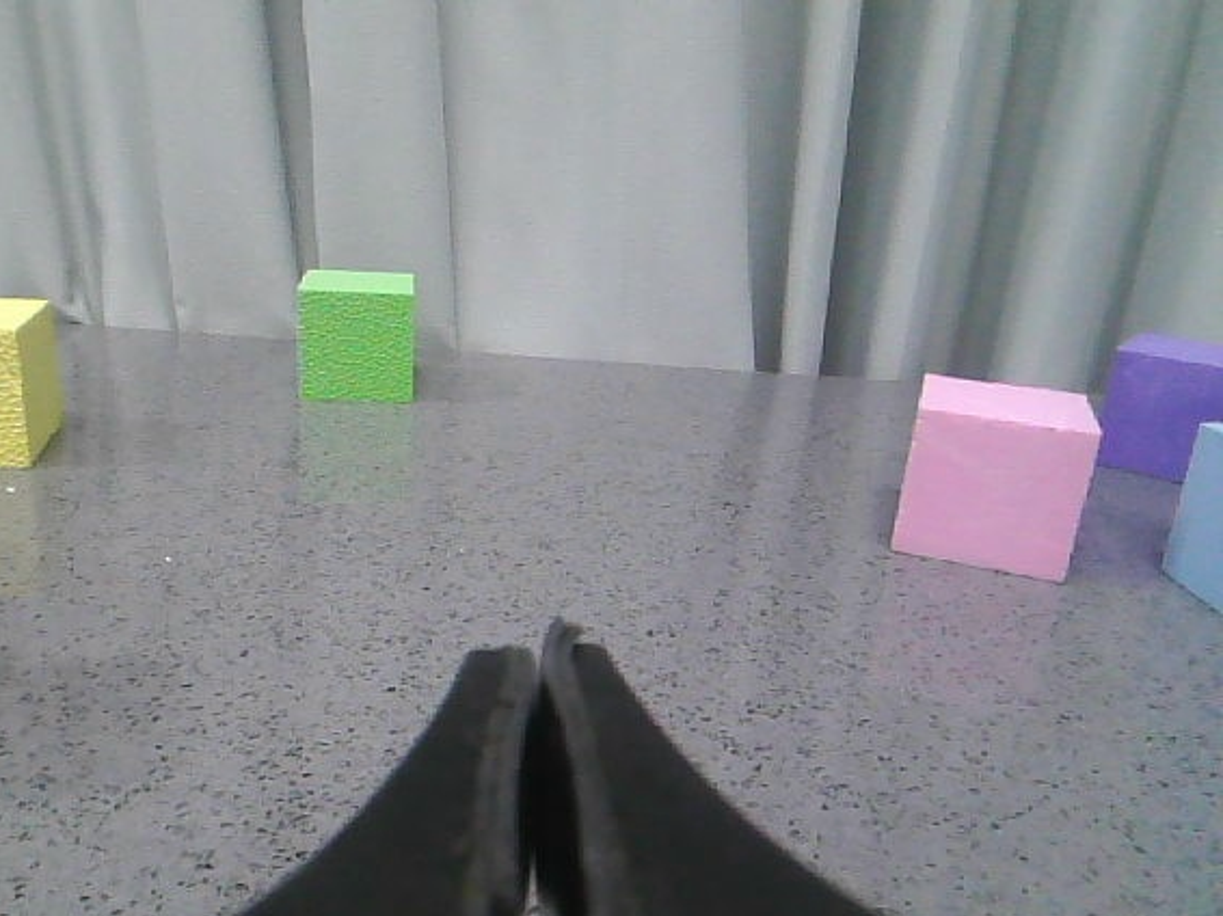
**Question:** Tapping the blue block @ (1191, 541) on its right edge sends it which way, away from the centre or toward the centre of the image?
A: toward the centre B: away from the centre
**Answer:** A

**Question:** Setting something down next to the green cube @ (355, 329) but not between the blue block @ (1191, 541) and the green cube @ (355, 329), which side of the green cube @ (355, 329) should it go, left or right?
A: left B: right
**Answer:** A

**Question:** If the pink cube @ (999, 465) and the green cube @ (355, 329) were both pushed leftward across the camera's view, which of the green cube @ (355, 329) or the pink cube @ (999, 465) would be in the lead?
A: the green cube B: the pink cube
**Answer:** A

